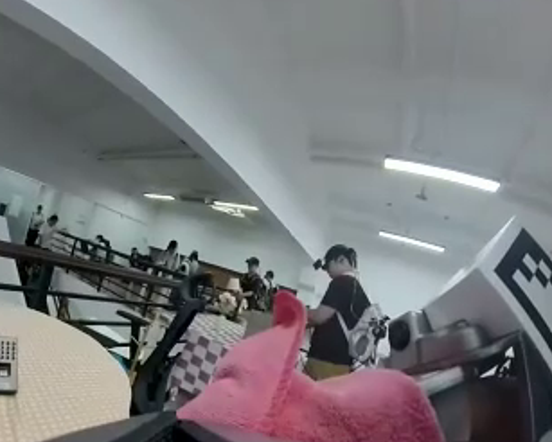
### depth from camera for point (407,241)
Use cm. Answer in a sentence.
In this image, the depth of point (407,241) is roughly 633.9 centimetres.

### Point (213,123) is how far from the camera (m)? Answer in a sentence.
The range from the camera to point (213,123) is 2.577 metres.

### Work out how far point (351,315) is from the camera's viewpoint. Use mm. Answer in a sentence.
The range from the camera to point (351,315) is 1818 millimetres.

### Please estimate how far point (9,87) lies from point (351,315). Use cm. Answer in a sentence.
The distance from point (9,87) to point (351,315) is 704.6 centimetres.

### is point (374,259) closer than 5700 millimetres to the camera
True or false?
false

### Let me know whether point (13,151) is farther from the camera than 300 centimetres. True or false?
true

